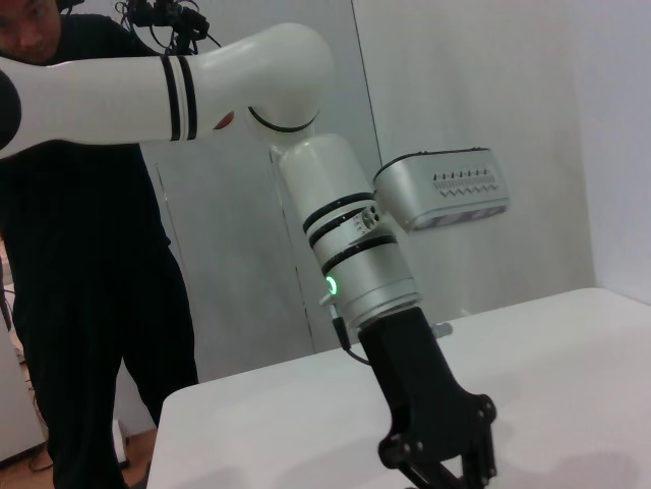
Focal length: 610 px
Query: At what distance from the camera does the surface at (226,336) appear? A rough figure will do.
Result: approx. 2.12 meters
Query: Let me check the distance from the surface at (565,210) to the surface at (15,376). A rough figure will do.
Result: approx. 1.86 meters
Query: As seen in the photo, which lies farther from the camera: the surface at (610,405) or the surface at (142,465)?
Result: the surface at (142,465)
Query: Checking: how far is the surface at (15,376) from my camera right now? A rough figure will do.
Result: approx. 2.11 meters
Query: the depth at the surface at (565,210)? A rough figure will do.
Result: approx. 1.16 meters
Query: Which is nearer to us in this shot, the surface at (290,416) or the surface at (540,456)?
Result: the surface at (540,456)
